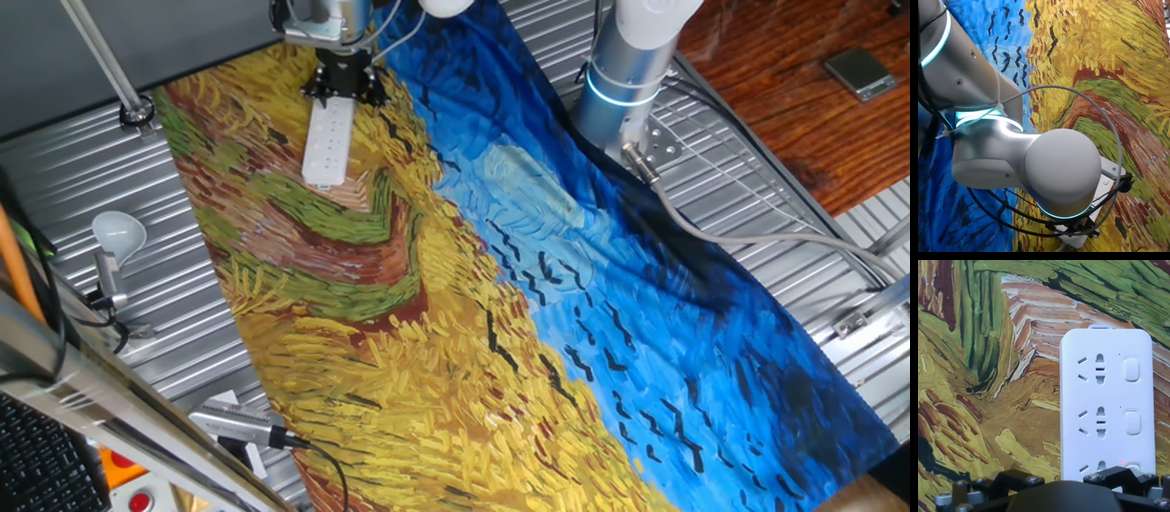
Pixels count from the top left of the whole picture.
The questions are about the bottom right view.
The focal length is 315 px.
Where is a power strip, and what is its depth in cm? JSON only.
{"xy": [1107, 403], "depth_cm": 24.4}
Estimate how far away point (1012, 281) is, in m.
0.269
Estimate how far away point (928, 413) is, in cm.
25.7
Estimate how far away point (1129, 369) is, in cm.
24.7
